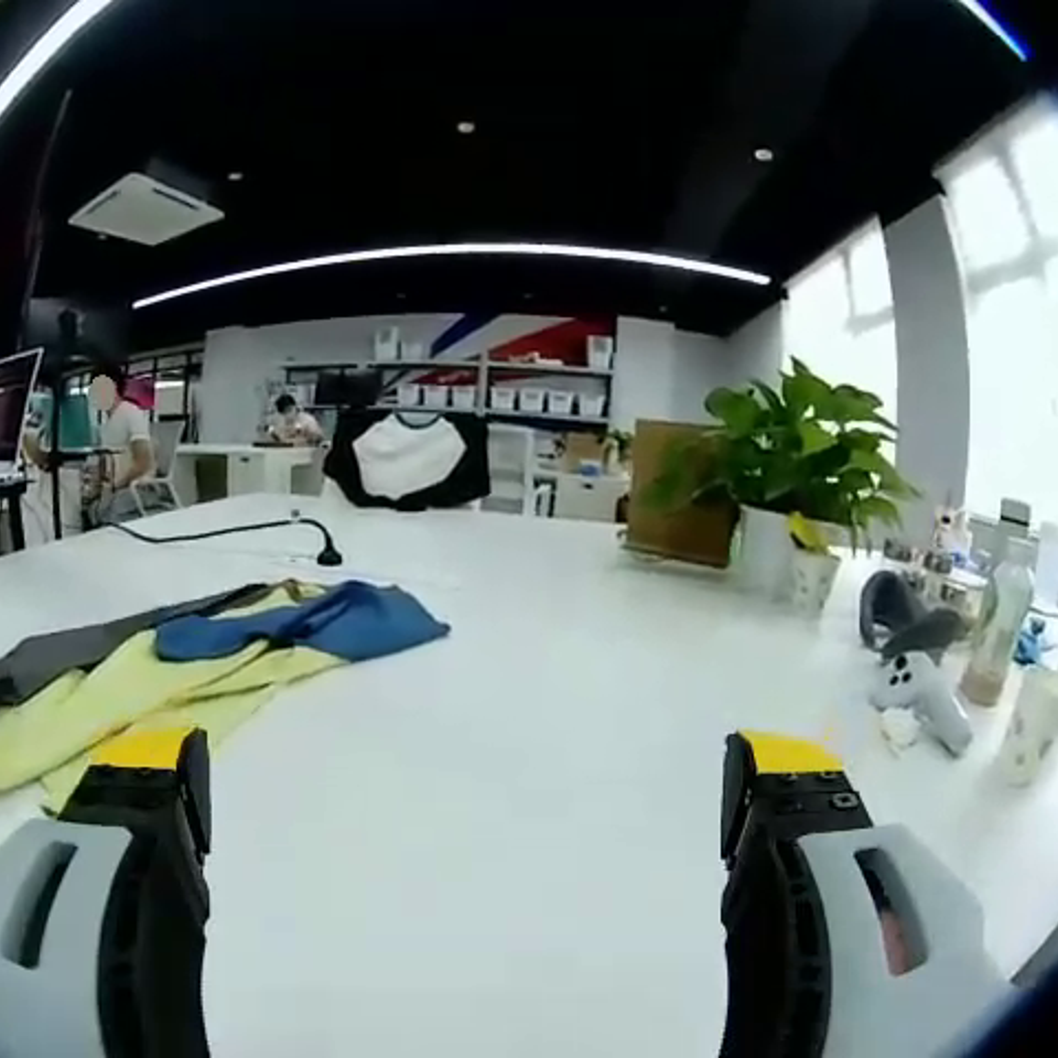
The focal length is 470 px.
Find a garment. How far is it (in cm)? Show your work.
Location: (386, 461)
Opposite edges: (327, 457), (488, 465)
Span in the image = sqrt((488 - 327)^2 + (465 - 457)^2) = 161 px
True span: about 46.3 cm
Distance from the camera = focal length * true span / span in the image = 470 * 46.3 / 161 = 135.2 cm
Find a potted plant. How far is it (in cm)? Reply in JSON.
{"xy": [796, 450], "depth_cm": 51.1}
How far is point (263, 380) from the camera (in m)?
5.822
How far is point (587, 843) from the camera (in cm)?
19.1
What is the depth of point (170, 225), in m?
2.356
